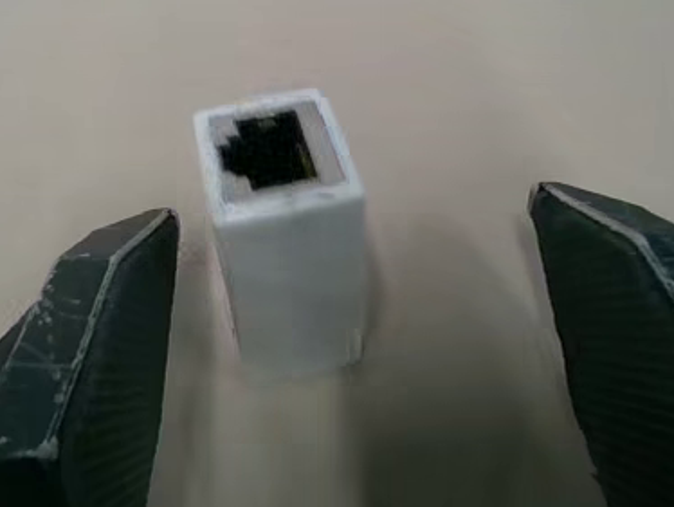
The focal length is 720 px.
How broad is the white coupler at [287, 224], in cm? 1.8 centimetres
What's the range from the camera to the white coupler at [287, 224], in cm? About 8.4 centimetres.
